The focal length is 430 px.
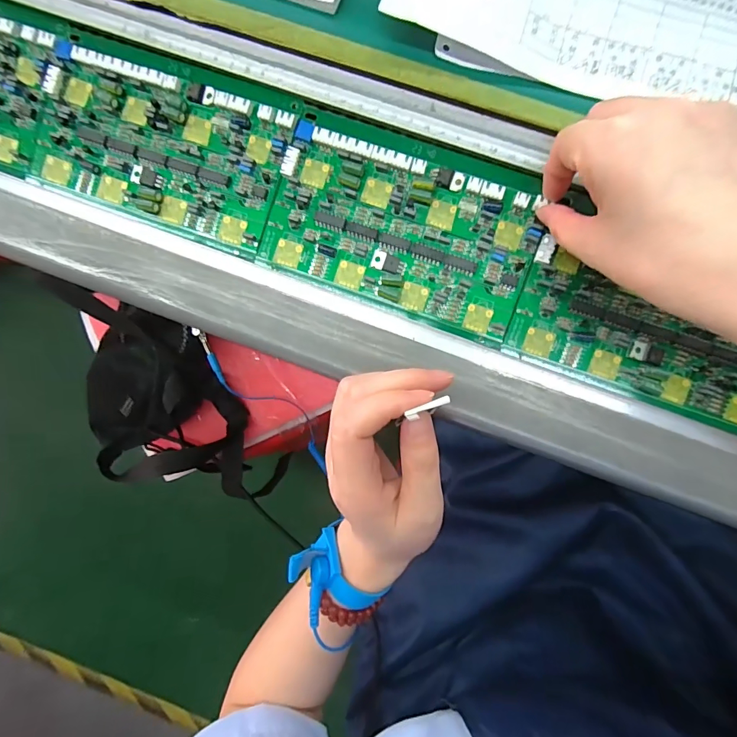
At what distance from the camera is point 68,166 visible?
26.9 centimetres

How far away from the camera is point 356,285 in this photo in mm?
256

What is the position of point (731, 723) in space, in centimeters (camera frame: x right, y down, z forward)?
(29.7, 29.0, 34.5)

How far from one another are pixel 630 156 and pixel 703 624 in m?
0.390

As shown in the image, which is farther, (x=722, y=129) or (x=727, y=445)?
(x=727, y=445)

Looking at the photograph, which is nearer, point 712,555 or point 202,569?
point 712,555

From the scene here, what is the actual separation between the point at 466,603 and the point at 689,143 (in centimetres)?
34.8

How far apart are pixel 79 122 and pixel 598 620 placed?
53.6 centimetres

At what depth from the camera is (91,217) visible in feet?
0.854

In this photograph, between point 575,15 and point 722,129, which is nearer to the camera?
point 722,129

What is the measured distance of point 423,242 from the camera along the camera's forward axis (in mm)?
250

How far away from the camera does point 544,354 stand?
247 millimetres

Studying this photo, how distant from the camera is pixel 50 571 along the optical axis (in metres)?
1.124

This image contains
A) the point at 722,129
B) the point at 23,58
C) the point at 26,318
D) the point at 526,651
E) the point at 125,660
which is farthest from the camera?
the point at 26,318

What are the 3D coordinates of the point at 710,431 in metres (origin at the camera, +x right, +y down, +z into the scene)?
(0.190, 0.035, 0.236)

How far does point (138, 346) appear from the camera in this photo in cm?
46.1

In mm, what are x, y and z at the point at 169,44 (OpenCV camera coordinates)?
(-117, -191, 255)

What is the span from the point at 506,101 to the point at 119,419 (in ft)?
1.606

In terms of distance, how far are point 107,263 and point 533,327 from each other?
255 mm

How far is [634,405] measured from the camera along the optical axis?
237mm

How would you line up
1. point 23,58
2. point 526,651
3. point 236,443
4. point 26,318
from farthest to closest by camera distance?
point 26,318 > point 236,443 > point 526,651 > point 23,58

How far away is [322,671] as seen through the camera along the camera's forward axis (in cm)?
31.3

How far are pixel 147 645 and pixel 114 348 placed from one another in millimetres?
1054
